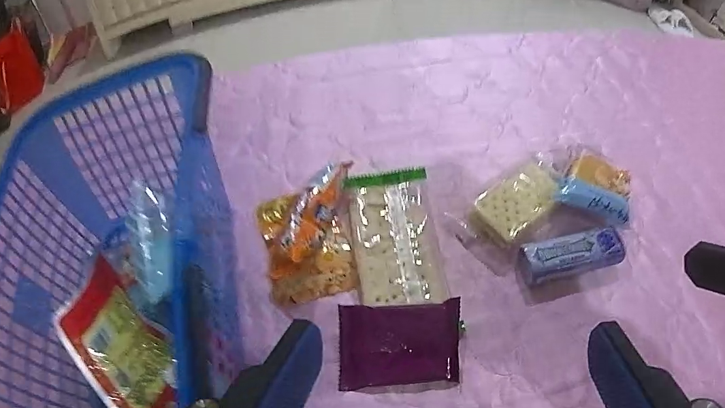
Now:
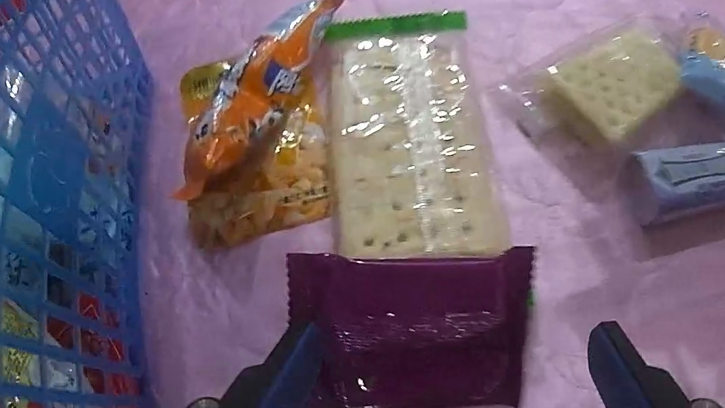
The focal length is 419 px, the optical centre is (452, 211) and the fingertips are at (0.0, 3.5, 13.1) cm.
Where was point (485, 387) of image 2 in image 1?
[440, 370]
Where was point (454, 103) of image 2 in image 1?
[419, 225]
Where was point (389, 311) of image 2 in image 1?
[389, 333]
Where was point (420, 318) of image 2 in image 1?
[405, 335]
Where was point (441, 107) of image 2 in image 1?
[412, 228]
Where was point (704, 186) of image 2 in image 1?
[566, 260]
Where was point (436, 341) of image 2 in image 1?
[413, 346]
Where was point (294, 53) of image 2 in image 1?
[329, 198]
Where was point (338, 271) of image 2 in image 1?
[364, 313]
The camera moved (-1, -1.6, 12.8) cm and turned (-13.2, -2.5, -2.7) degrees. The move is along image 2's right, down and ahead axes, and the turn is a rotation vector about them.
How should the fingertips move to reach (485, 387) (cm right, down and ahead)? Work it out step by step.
Same point in image 1: (440, 370)
Lens distortion: small
Corrected for the turn = (440, 370) rotated by (13.2, 2.5, 2.7) degrees = (454, 266)
Parallax in y = 266 - 387 = -121 px
Pixels from centre = 266 - 211 = 55 px
Depth = (focal length * move down - pixels from centre * move ahead) / parallax = (419 * (-1.6) - 55 * 12.8) / (-121) = (-670.4 - 704) / (-121) = -1374.4 / (-121) = 11.4 cm
Right of the camera ~ 0.9 cm
Down from the camera ~ 5.1 cm
From the fingertips = (right, down, depth) - fingertips = (0.9, 5.1, 11.4) - (0.0, 3.5, 13.1) = (0.9, 1.6, -1.7) cm
Would closing now pinch that exact spot? maybe
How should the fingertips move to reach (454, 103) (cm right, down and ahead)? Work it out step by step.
Same point in image 1: (419, 225)
Lens distortion: too large to triangulate
Estimated depth ~ 15.6 cm
Right of the camera = (x - centre x) * depth / focal length = (454 - 452) * 15.6 / 419 = 0.1 cm
Down from the camera = (y - centre y) * depth / focal length = (103 - 211) * 15.6 / 419 = -4.0 cm
From the fingertips = (right, down, depth) - fingertips = (0.1, -4.0, 15.6) - (0.0, 3.5, 13.1) = (0.1, -7.5, 2.5) cm
Would closing now pinch that exact spot? no
